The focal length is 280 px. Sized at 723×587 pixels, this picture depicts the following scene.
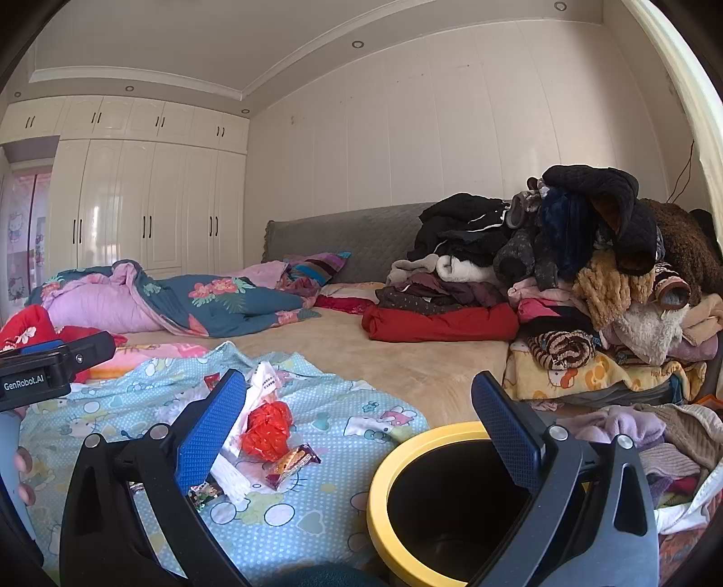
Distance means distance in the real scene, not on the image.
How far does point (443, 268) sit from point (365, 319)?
35.2cm

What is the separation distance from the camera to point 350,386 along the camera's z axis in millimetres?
514

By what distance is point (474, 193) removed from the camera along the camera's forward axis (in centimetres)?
156.1

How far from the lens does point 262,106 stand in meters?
2.60

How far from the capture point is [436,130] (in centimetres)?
163.2

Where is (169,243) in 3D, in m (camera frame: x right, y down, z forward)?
(-1.978, -0.557, 2.362)

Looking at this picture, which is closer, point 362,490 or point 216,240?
point 362,490

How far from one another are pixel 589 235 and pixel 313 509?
95.1 cm

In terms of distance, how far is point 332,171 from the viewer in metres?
2.21

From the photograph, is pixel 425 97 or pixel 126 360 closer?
pixel 126 360

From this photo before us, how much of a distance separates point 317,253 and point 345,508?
6.276 ft

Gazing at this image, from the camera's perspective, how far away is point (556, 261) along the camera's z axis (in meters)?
0.67

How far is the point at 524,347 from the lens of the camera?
0.78 meters

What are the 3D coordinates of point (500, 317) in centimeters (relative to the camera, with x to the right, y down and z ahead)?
(46.0, 6.7, 82.2)

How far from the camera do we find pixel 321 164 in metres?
2.28

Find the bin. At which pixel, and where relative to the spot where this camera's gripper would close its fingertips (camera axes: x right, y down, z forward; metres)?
(389,474), offset (0.032, 0.159, 0.128)

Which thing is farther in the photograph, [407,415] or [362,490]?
[407,415]

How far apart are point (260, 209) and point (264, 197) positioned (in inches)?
5.72
